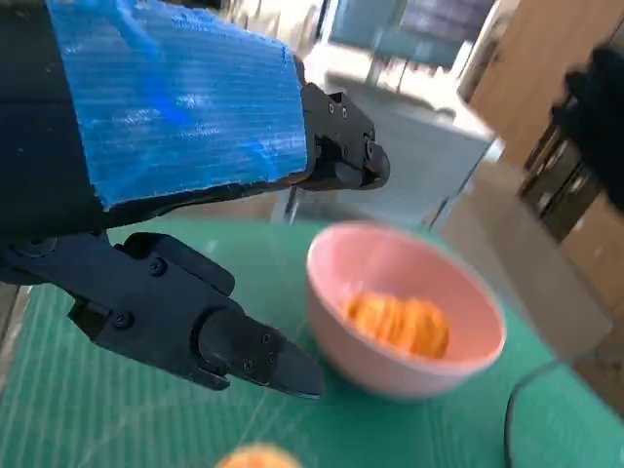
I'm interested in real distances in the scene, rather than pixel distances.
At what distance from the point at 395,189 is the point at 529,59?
10.626 feet

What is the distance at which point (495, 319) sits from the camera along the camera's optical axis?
14.35 inches

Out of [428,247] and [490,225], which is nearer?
[428,247]

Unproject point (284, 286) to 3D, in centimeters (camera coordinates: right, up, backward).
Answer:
(-3.2, -5.9, -45.5)

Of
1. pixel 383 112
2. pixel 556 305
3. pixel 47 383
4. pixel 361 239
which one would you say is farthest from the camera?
pixel 556 305

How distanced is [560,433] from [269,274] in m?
0.349

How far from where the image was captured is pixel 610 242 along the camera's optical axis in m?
2.238

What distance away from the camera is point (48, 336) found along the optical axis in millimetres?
315

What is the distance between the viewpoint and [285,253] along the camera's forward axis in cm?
50.8

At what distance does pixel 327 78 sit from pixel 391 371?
1.126 meters

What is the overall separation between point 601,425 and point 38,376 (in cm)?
54.2

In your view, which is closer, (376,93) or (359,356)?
(359,356)

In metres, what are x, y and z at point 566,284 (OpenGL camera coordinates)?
(1.547, -0.289, -2.289)

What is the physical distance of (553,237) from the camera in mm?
2803

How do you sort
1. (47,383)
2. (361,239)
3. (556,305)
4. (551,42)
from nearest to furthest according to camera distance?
(47,383), (361,239), (556,305), (551,42)

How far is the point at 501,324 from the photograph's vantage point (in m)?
0.353

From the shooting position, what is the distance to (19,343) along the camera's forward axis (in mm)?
302

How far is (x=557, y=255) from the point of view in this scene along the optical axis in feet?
8.496

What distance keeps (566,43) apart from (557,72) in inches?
8.97

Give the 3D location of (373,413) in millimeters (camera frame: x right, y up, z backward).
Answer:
(57, -160, -343)

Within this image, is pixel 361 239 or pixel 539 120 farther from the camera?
pixel 539 120

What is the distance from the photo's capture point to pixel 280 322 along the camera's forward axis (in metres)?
0.405

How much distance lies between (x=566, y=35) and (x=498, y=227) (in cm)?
182.5
